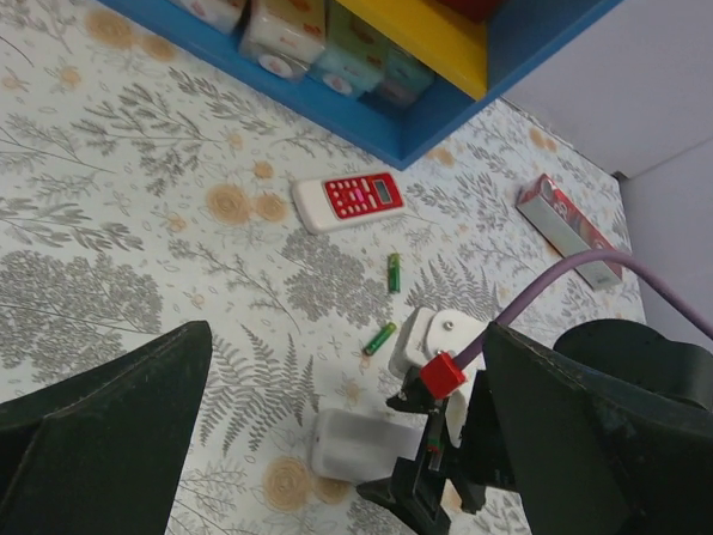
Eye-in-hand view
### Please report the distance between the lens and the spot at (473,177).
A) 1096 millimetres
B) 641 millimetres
B) 641 millimetres

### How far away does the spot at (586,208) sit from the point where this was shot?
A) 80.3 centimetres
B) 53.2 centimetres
A) 80.3 centimetres

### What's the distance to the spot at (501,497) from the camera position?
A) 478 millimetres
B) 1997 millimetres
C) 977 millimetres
A) 478 millimetres

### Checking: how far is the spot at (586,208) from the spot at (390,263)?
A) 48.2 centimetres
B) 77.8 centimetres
A) 48.2 centimetres

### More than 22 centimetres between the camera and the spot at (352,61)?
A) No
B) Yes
B) Yes

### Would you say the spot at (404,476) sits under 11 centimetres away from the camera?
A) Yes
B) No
B) No

